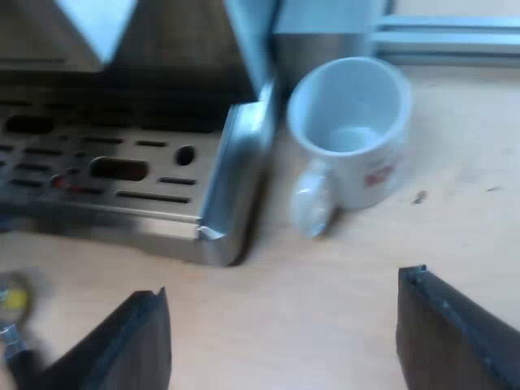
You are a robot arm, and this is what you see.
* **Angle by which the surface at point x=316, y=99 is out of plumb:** 8°
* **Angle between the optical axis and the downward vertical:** 29°
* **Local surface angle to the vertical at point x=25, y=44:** 3°
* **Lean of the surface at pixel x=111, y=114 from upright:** 89°
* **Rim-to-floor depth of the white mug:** 8.1cm
